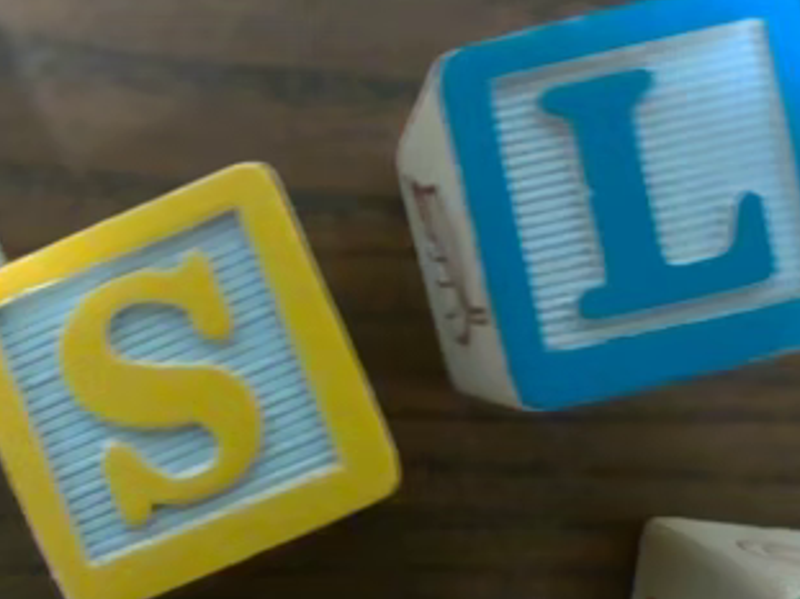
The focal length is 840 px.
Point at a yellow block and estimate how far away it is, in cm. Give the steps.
Location: (186, 428)
Endpoints: (5, 465), (337, 318)
Span in the image = sqrt((337 - 5)^2 + (465 - 318)^2) = 363 px
Actual span ≈ 3.0 cm
Distance from the camera = focal length * actual span / span in the image = 840 * 3.0 / 363 = 6.9 cm
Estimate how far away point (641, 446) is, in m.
0.10
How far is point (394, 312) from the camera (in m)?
0.10
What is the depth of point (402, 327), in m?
0.10
